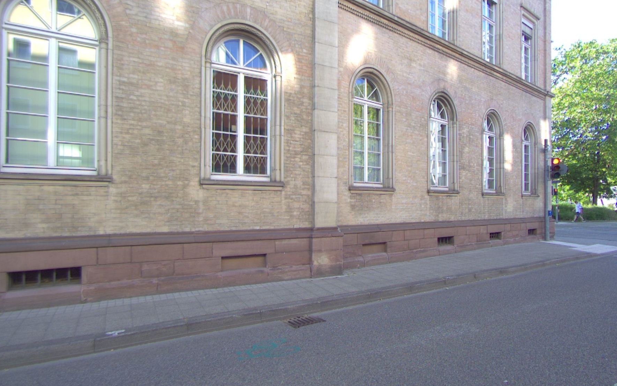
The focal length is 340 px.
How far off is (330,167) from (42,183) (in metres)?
4.76

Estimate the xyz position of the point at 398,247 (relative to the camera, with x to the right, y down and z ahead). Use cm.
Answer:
(232, 134, 878)

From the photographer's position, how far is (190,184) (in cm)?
590

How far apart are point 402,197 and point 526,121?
8249 millimetres

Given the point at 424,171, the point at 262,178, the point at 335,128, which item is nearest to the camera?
the point at 262,178

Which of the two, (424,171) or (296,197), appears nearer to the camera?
(296,197)

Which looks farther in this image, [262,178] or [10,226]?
[262,178]

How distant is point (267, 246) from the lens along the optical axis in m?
6.46

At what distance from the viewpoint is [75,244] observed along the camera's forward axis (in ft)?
16.8

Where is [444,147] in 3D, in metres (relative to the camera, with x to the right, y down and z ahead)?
(4.22, -1.36, 10.60)

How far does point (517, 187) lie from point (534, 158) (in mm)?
1984

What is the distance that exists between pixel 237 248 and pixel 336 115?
3551 mm

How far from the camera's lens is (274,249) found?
6519mm

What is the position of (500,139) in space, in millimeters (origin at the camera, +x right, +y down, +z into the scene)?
(6918, -1857, 12273)

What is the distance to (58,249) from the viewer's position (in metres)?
4.99

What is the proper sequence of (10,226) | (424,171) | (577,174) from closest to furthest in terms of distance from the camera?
(10,226) < (424,171) < (577,174)

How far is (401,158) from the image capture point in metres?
9.01

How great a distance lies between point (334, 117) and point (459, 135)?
514cm

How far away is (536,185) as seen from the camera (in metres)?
14.2

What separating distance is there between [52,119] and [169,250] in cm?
259

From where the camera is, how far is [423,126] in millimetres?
9576

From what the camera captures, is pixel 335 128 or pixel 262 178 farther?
pixel 335 128

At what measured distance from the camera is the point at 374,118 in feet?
29.8
